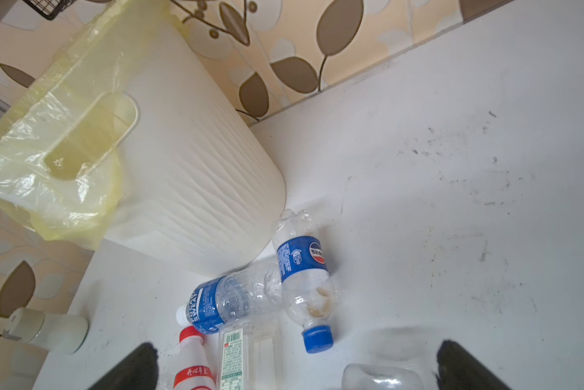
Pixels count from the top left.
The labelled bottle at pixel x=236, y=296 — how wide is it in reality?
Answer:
53 mm
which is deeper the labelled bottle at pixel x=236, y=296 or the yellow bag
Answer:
the labelled bottle
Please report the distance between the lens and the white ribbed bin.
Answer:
331 mm
